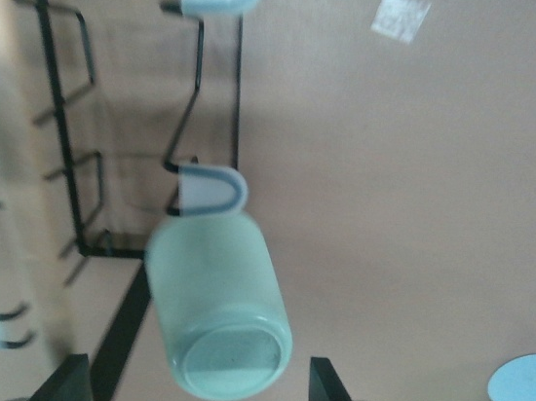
Does the holder near x=60, y=139 come after or before the image centre in a right-to-left scan? Answer: After.
Compared with the spot now at the image centre, does the holder near x=60, y=139 slip out of the picture later or earlier when the camera turns left? Answer: Later.
